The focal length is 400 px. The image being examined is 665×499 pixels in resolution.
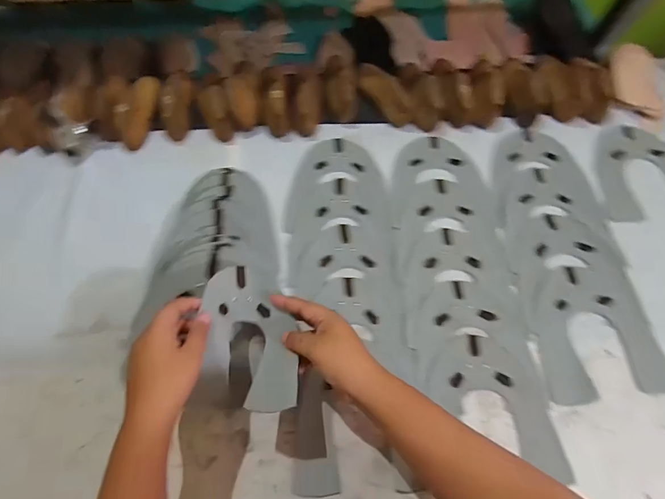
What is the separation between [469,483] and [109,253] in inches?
22.42

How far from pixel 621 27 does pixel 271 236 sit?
0.88m

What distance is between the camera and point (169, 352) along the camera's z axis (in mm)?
333

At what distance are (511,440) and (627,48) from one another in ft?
2.11

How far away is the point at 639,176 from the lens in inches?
24.43

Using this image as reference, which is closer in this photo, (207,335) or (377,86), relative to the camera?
(207,335)

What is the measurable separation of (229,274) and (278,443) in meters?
0.20

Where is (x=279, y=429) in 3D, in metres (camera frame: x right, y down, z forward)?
(-0.062, 0.206, 0.448)

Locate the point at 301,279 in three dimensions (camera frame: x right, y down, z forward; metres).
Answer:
(-0.042, 0.039, 0.521)

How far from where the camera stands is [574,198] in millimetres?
603

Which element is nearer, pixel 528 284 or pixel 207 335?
pixel 207 335

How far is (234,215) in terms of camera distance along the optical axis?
0.52 m

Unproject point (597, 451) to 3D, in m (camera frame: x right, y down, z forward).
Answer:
(0.292, 0.224, 0.466)

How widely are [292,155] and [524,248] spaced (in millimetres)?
356

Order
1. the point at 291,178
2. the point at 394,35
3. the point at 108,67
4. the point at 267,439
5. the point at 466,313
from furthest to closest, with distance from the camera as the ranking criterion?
the point at 394,35 > the point at 108,67 > the point at 291,178 > the point at 466,313 > the point at 267,439

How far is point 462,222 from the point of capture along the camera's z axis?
0.58 metres

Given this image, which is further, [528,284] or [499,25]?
[499,25]

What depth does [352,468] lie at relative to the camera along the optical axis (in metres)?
0.44

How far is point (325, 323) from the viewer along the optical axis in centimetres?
39.8

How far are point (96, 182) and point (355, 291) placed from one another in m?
0.43

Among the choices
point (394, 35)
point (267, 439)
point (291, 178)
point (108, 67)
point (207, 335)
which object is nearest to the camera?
point (207, 335)

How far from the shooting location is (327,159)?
1.982ft

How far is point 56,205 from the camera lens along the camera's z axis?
1.829ft
